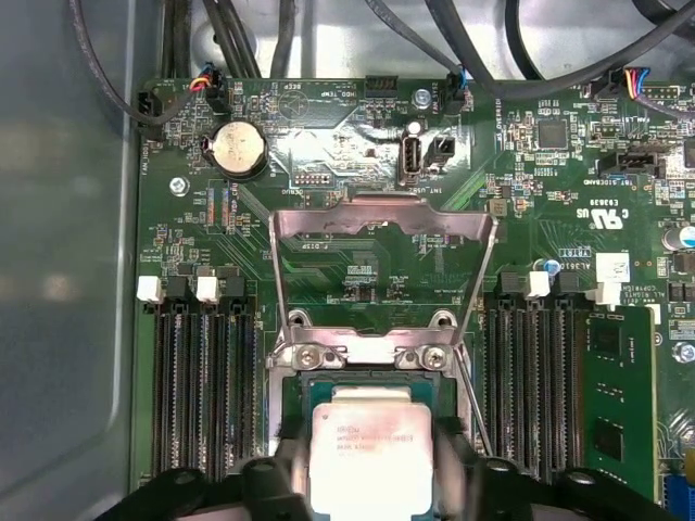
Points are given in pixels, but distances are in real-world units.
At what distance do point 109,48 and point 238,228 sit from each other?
0.253ft

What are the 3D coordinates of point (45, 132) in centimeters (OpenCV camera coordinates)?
(-8.3, -3.7, 11.8)

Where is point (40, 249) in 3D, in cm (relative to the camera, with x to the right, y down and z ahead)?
(-8.3, -0.4, 11.7)

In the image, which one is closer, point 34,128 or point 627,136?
point 34,128

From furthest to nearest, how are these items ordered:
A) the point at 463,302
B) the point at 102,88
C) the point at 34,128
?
the point at 463,302
the point at 102,88
the point at 34,128

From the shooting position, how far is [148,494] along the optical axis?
9.6cm

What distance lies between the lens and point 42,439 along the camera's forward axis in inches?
4.68

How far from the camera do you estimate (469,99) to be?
0.17m

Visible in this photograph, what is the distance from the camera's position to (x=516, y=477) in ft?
0.34

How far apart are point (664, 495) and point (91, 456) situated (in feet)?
0.68

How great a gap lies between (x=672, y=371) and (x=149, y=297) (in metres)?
0.20

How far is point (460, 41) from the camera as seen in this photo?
0.439 ft

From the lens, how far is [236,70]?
7.11 inches

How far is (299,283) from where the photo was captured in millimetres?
165

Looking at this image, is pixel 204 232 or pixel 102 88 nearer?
pixel 102 88

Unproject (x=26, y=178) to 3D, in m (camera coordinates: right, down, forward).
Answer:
(-0.083, -0.023, 0.111)

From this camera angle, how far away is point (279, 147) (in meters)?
0.17

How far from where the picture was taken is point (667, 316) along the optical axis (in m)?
0.17

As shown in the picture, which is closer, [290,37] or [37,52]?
[37,52]

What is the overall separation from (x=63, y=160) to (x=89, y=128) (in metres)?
0.02

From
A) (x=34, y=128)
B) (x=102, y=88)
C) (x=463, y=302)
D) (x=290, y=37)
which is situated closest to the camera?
(x=34, y=128)

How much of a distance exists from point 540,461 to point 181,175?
0.571 feet

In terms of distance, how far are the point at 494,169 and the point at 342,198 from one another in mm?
61
